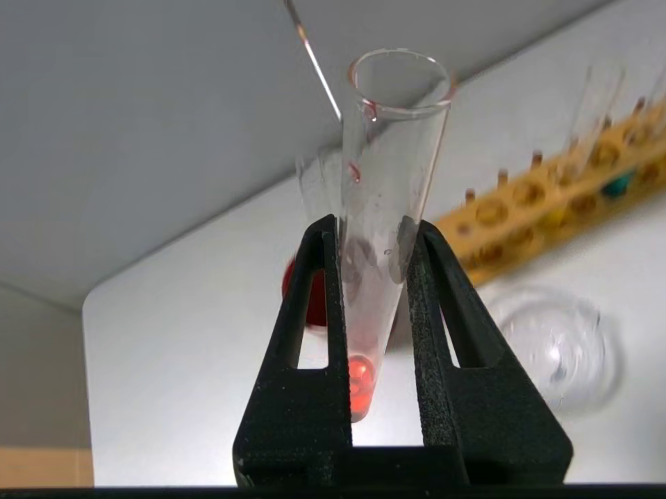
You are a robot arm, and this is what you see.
The camera's distance to the surface at column 383, row 34 comes out to 43.1 cm.
The straight-line distance between the surface at column 176, row 432 and the surface at column 477, row 103 is 46.3 cm.
Depth-wise, of the surface at column 658, row 453 and the surface at column 477, row 103, the nearer is the surface at column 658, row 453.
The surface at column 291, row 122 appears at a camera distance of 47.4 cm.
